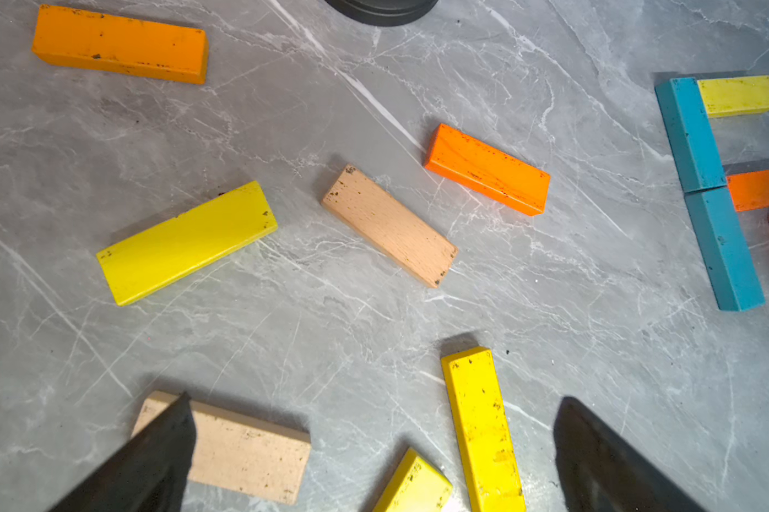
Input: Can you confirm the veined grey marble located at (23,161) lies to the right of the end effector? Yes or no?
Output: No
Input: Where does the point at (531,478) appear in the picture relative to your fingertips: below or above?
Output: Below
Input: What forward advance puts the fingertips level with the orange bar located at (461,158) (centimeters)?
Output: 18 centimeters
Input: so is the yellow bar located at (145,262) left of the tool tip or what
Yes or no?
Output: Yes
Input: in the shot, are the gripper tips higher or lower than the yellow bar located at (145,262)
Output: Lower
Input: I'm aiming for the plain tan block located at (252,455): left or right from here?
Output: Left
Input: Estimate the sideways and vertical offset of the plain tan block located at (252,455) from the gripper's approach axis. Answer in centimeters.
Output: Left by 7 centimeters; down by 11 centimeters
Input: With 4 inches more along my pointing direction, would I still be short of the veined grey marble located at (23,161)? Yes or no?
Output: Yes
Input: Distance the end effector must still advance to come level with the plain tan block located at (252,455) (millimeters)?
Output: 56 millimeters
